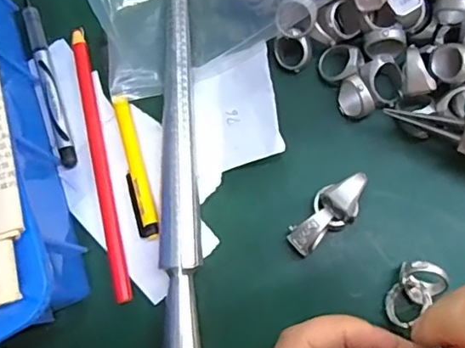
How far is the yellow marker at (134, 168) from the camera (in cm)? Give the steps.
Edges: (120, 97), (152, 237)
Actual size across the line of sight ~ 8.4 cm
Apparent size = sqrt((152 - 120)**2 + (237 - 97)**2) = 144 px
Focal length ~ 530 px
Depth = focal length * actual size / apparent size = 530 * 8.4 / 144 = 30.9 cm
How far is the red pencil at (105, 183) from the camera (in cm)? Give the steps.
Edges: (75, 30), (125, 304)
Actual size across the line of sight ~ 16.3 cm
Apparent size = sqrt((125 - 75)**2 + (304 - 30)**2) = 279 px
Depth = focal length * actual size / apparent size = 530 * 16.3 / 279 = 31.0 cm
